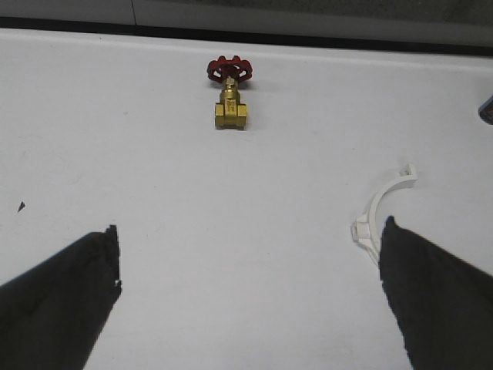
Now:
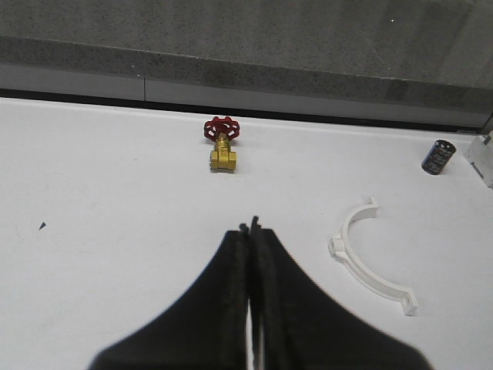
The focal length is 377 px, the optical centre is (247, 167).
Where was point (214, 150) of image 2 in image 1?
[219, 103]
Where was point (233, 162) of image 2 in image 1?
[243, 118]
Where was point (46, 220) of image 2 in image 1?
[25, 199]
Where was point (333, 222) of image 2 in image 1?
[359, 195]
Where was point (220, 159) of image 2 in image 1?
[227, 115]
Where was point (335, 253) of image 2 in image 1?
[358, 239]
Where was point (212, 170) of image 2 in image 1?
[217, 127]
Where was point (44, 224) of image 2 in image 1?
[23, 205]
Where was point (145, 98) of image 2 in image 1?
[135, 21]
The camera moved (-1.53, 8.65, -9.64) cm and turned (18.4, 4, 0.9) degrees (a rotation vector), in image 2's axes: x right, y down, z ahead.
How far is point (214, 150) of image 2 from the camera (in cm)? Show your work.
In image 1: (219, 103)
Lens distortion: small
Corrected for the turn = (219, 103) rotated by (-18.4, -4, -0.9) degrees = (192, 226)
Shift in y = 226 - 150 = 76 px
Pixels from centre = 226 - 167 = 59 px
Depth = (focal length * move down - pixels from centre * move ahead) / shift = (377 * 8.65 - 59 * (-9.64)) / 76 = (3261.05 - (-568.76)) / 76 = 3829.81 / 76 = 50.4 cm
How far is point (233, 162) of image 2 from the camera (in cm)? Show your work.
In image 1: (243, 118)
Lens distortion: small
Corrected for the turn = (243, 118) rotated by (-18.4, -4, -0.9) degrees = (216, 241)
Shift in y = 241 - 162 = 79 px
Pixels from centre = 241 - 167 = 74 px
Depth = (focal length * move down - pixels from centre * move ahead) / shift = (377 * 8.65 - 74 * (-9.64)) / 79 = (3261.05 - (-713.36)) / 79 = 3974.41 / 79 = 50.3 cm
